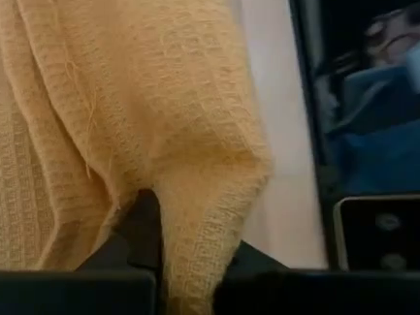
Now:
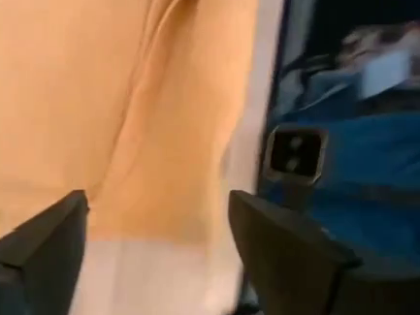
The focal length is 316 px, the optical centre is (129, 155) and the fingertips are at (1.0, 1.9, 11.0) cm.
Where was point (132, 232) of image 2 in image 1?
out of view
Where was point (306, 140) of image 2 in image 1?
[406, 217]
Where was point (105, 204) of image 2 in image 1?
out of view
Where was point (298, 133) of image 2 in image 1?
[385, 203]
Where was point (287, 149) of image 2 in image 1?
[374, 230]
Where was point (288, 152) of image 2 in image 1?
[376, 234]
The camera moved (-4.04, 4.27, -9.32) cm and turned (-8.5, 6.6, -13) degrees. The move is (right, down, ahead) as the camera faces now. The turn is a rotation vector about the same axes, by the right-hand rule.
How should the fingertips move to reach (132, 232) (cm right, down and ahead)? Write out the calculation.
In image 1: out of view, so can't triangulate
Estimated depth ≈ 20.0 cm
Right of the camera = (x − centre x) × depth ÷ focal length = (132 − 129) × 20.0 ÷ 316 = 0.2 cm
Down from the camera = (y − centre y) × depth ÷ focal length = (232 − 155) × 20.0 ÷ 316 = 4.9 cm
Offset = (right, down, depth) − fingertips = (0.2, 4.9, 20.0) − (1.0, 1.9, 11.0) = (-0.8, 3.0, 9.0) cm
If I closed now, would that point be between the fingertips? no
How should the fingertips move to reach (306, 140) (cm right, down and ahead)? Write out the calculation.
In image 1: (406, 217)
Lens distortion: small
Without the rotation = (406, 217) rotated by (8.5, -6.6, 13) degrees = (328, 216)
Disparity in y = 216 − 140 = 76 px
Pixels from centre = 216 − 155 = 61 px
Depth = (focal length × move down − pixels from centre × move ahead) ÷ disparity = (316 × 4.27 − 61 × (-9.32)) ÷ 76 = (1349.32 − (-568.52)) ÷ 76 = 1917.84 ÷ 76 = 25.2 cm
Right of the camera ≈ 14.3 cm
Down from the camera ≈ -1.3 cm
Offset = (right, down, depth) − fingertips = (14.3, -1.3, 25.2) − (1.0, 1.9, 11.0) = (13.3, -3.2, 14.2) cm
If I closed now, would that point be between the fingertips? no
